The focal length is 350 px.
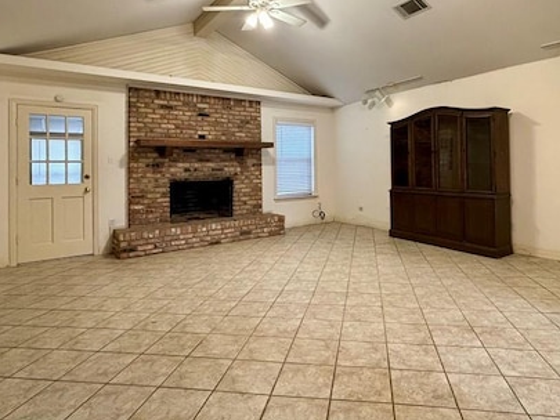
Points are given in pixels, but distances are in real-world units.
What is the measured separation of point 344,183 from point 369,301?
4.29m

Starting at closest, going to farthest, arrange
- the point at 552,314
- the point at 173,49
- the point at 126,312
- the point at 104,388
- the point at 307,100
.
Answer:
1. the point at 104,388
2. the point at 552,314
3. the point at 126,312
4. the point at 173,49
5. the point at 307,100

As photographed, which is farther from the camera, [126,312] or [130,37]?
[130,37]

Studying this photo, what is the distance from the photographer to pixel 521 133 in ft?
13.8

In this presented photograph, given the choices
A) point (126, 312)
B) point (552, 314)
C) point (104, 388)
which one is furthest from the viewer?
point (126, 312)

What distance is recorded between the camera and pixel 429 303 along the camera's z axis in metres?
3.07

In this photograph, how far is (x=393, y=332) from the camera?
261cm

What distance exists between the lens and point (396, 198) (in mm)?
5704

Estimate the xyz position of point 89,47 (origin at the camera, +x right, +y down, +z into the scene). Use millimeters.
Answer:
(-2620, -2297, 4958)

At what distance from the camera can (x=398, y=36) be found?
14.2ft

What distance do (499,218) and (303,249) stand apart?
266 cm

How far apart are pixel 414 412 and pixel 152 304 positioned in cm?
238

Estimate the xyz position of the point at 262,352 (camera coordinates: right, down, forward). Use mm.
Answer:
(-92, 904, 2463)

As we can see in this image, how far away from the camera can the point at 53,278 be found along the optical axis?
4348mm

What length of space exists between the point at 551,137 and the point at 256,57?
4.79 meters

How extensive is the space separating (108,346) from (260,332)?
1.02 m

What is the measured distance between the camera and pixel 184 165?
5.85m

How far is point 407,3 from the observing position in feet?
12.1

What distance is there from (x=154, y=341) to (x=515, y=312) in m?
2.75

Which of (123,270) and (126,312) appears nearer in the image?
(126,312)

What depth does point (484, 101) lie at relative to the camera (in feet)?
15.0

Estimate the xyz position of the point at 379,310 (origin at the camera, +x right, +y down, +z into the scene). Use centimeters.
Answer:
(85, 81, 300)

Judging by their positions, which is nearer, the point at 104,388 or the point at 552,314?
the point at 104,388
